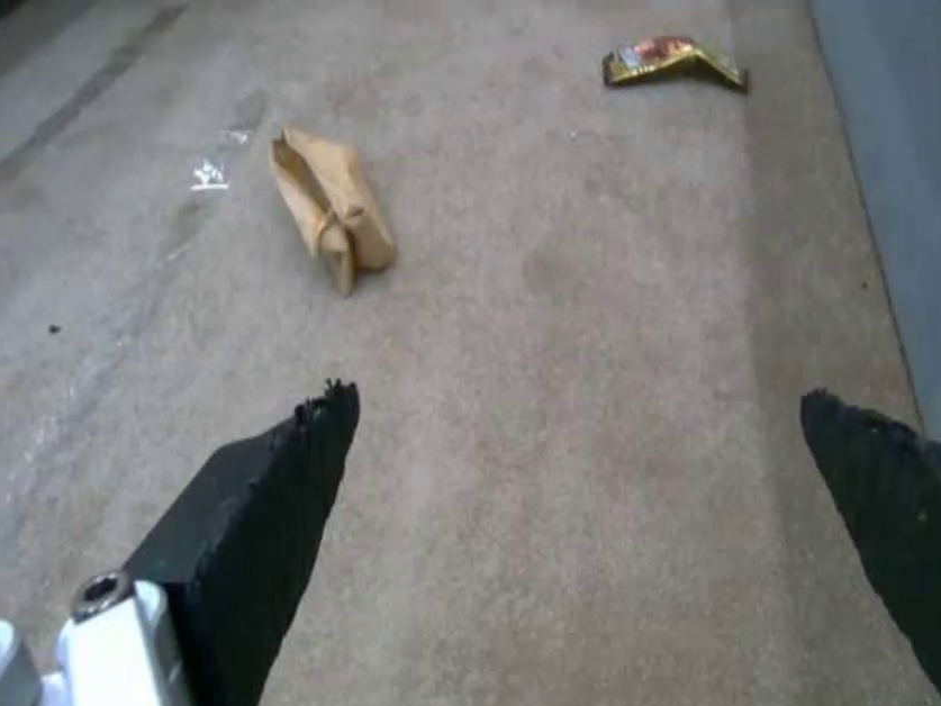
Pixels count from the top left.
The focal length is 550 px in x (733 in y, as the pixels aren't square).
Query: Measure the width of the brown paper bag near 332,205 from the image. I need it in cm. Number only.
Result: 9.0
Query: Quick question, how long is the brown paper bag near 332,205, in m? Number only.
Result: 0.161
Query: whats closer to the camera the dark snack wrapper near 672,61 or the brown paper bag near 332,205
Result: brown paper bag
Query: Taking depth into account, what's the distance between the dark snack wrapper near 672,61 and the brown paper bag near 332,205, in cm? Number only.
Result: 46.7
